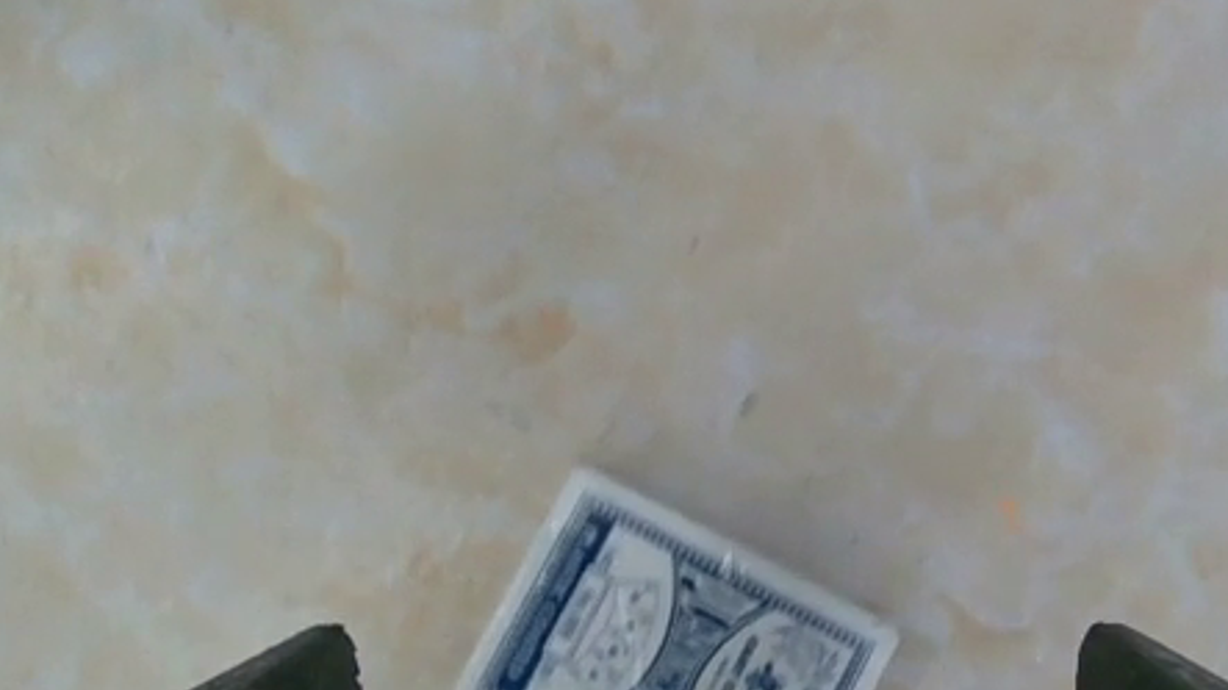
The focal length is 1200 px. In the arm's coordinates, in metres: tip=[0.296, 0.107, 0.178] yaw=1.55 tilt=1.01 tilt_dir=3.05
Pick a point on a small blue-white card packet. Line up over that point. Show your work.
Small blue-white card packet: at (672, 658)
Where the gripper would land: (658, 651)
Error right in the image ≈ 0.003 m
Error up in the image ≈ -0.002 m
Image right, in the arm's axes = (cos(yaw), sin(yaw)) = (cos(1.55), sin(1.55)) = (0.021, 1.000)
Image up, in the arm's axes = (-sin(yaw), cos(yaw)) = (-1.000, 0.021)
Move = error right * image right + error up * image up = 0.003 * (0.021, 1.000) + (-0.002) * (-1.000, 0.021) = (0.002, 0.003) m
New position = tip + move = (0.296, 0.107) + (0.002, 0.003) = (0.298, 0.110) m
Length of the move = sqrt(0.002^2 + 0.003^2) = 0.004 m
Lined up already (within 0.02 m)? 0.004 < 0.02, so yes
